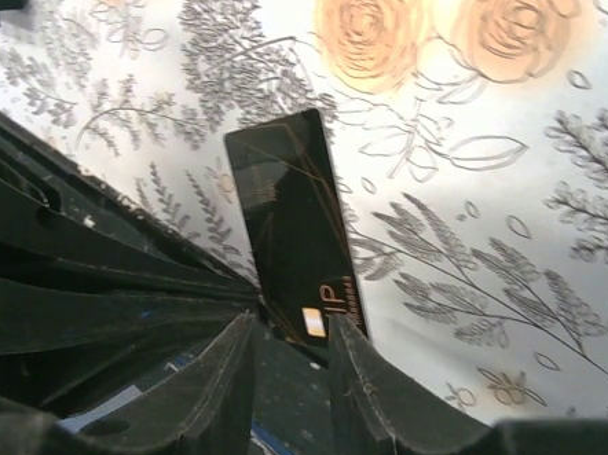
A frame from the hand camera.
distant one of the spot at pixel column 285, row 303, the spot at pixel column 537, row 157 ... the spot at pixel column 285, row 303
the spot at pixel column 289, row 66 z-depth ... 17.7 centimetres
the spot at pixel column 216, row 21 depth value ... 19.6 centimetres
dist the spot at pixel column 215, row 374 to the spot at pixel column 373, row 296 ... 8.9 centimetres
